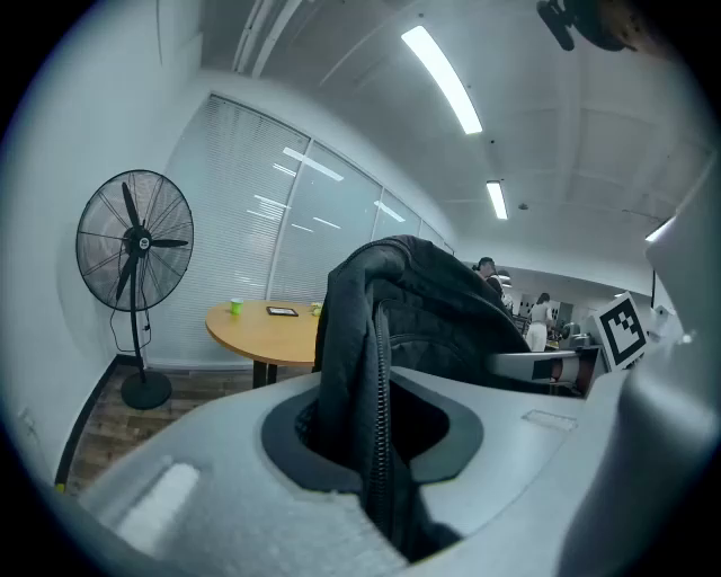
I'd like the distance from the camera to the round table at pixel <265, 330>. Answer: 0.81 metres
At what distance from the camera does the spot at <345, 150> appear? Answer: 1.63 metres
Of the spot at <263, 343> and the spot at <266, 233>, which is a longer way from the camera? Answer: the spot at <266, 233>
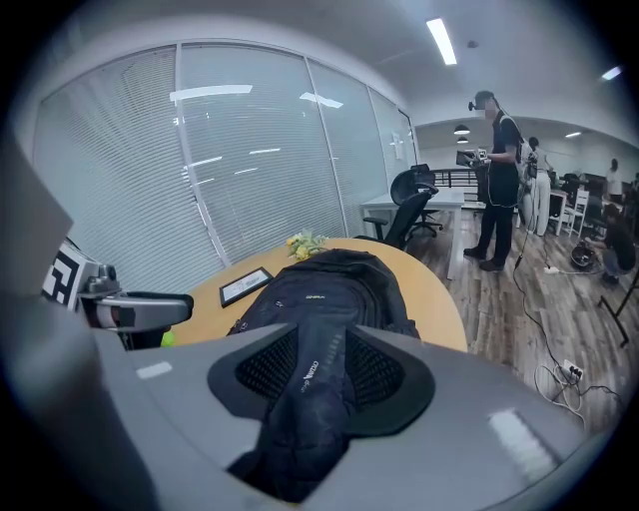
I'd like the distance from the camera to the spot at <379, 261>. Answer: 0.33 metres
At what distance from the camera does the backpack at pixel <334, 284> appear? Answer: 0.37 metres
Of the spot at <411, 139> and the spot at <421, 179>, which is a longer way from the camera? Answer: the spot at <411, 139>
